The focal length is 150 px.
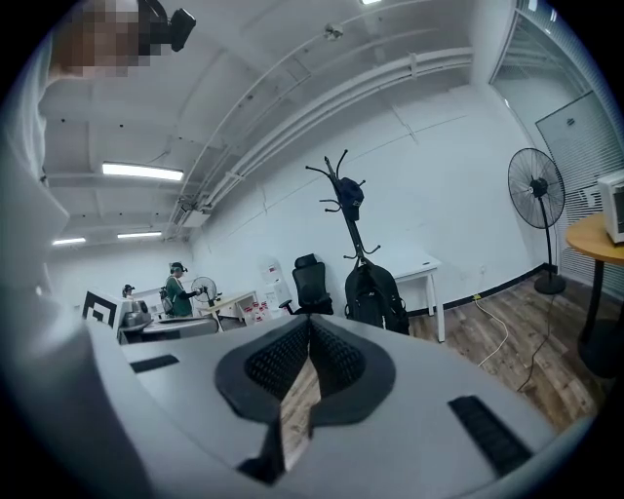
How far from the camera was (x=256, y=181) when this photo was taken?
251.5 cm

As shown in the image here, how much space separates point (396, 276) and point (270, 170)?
8.052 ft

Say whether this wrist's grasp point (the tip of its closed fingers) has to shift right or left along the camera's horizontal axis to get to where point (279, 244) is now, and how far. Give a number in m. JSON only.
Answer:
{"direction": "left", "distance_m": 0.536}

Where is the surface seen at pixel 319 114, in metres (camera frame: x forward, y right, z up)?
(1.409, 0.079, 1.565)

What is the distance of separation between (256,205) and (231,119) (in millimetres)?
1579

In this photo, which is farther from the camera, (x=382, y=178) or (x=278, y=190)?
(x=278, y=190)

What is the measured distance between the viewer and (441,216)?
1.28m

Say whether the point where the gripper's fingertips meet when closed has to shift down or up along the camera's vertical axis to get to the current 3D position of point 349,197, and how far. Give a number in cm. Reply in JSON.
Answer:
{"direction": "up", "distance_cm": 33.4}

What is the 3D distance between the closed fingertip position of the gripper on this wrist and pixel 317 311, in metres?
1.85

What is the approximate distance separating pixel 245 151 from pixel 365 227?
2630mm

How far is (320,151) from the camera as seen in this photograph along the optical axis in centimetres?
188.8

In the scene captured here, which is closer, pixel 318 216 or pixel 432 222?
pixel 432 222

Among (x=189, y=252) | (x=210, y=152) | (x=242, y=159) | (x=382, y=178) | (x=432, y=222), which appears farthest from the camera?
(x=189, y=252)

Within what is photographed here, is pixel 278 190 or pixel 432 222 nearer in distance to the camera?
pixel 432 222

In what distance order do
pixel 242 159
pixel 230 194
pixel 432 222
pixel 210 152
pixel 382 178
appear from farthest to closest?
pixel 230 194
pixel 210 152
pixel 242 159
pixel 382 178
pixel 432 222

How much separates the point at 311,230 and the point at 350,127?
5.068ft

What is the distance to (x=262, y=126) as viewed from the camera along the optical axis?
7.013ft

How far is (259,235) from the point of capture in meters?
2.56

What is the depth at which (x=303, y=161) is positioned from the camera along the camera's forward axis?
202.7cm

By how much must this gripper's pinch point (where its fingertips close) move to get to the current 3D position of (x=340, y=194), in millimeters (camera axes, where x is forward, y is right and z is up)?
(745, 176, 362)

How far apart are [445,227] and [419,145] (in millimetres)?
982

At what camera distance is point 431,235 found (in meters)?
1.35

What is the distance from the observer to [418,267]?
104.3cm

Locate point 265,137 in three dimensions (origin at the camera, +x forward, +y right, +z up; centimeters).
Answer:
(160.3, -60.7, 139.2)

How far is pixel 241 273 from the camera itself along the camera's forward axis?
116.04 inches

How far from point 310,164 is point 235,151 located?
1596 millimetres

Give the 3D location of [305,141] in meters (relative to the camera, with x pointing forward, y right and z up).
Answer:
(1.980, -0.108, 1.593)
